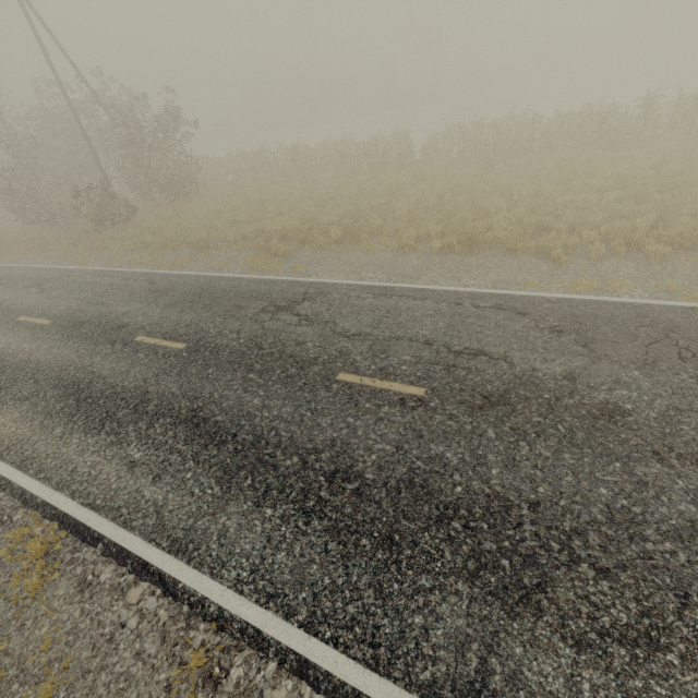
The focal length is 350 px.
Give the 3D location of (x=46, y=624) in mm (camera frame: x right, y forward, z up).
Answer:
(-3740, 4312, -3403)

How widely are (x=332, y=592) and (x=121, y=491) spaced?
373 centimetres

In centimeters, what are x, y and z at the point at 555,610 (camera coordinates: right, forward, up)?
(202, 341, -255)

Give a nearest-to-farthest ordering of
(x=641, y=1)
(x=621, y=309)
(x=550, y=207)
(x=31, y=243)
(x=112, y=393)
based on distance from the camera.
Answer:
(x=621, y=309) < (x=112, y=393) < (x=550, y=207) < (x=31, y=243) < (x=641, y=1)

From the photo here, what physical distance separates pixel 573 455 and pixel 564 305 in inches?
148

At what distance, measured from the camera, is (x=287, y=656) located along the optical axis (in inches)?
141

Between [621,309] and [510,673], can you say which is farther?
[621,309]

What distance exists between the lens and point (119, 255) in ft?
51.4

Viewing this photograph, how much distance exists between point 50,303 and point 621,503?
51.8 feet

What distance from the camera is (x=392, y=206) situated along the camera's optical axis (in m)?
14.4

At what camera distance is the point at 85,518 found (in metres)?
5.21

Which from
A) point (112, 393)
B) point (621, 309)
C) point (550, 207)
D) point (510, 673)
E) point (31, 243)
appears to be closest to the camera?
point (510, 673)

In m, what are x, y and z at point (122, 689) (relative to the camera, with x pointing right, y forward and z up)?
(-2.39, 3.69, -3.60)

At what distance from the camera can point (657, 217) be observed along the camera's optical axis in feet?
31.3

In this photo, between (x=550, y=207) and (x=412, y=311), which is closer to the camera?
(x=412, y=311)

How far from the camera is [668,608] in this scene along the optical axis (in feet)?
10.7

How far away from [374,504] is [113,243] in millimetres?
18302

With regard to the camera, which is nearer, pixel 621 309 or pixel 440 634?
pixel 440 634

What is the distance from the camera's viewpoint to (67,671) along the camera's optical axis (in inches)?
153

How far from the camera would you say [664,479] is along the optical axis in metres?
4.11

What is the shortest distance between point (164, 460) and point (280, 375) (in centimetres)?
241

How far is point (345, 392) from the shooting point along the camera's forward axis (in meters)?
6.15

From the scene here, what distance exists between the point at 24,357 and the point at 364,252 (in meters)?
9.95
